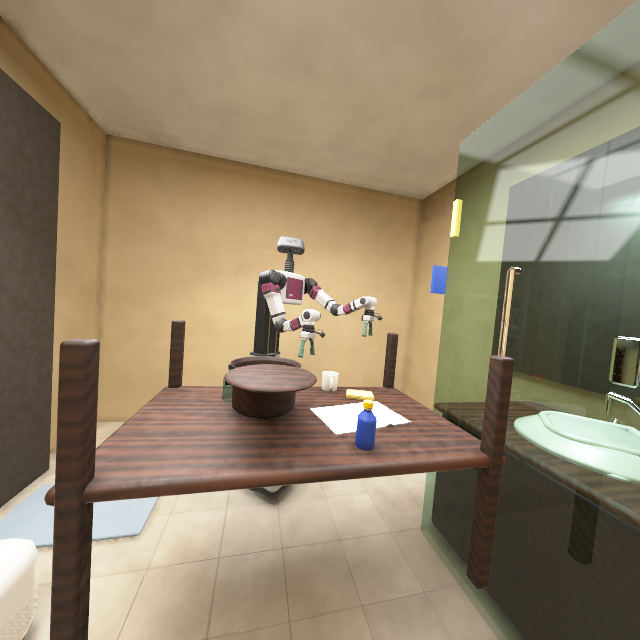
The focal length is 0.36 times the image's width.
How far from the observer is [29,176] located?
55.21 inches

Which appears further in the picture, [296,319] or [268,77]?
[268,77]

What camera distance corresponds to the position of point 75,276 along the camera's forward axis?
197.1 cm

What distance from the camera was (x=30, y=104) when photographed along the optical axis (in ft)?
4.526

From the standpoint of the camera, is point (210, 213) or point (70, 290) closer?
point (70, 290)

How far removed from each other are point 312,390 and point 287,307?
1.534 m

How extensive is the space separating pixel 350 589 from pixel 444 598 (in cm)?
41.0

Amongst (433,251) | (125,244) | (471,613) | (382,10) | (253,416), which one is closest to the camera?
(253,416)

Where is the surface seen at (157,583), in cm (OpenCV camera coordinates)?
(-68.8, 111.6, 106.8)

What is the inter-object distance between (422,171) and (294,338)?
81.73 inches

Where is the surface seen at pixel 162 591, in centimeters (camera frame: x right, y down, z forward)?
(-65.0, 112.1, 104.1)

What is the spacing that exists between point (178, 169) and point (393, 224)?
2273 millimetres

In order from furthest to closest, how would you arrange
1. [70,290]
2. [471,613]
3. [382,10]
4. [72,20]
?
[70,290]
[72,20]
[382,10]
[471,613]

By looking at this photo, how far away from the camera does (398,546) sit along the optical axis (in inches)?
52.28

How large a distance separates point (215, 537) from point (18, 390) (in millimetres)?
1377

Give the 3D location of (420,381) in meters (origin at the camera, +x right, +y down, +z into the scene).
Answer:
(1.117, 0.683, 2.801)

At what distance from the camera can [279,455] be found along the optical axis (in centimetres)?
69.8

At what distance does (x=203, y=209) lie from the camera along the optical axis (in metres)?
2.444

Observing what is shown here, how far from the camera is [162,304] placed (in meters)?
2.412

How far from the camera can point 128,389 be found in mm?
2388

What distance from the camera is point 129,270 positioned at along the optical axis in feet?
7.645

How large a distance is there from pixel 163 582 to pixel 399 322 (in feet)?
9.037

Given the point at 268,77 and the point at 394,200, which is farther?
the point at 394,200
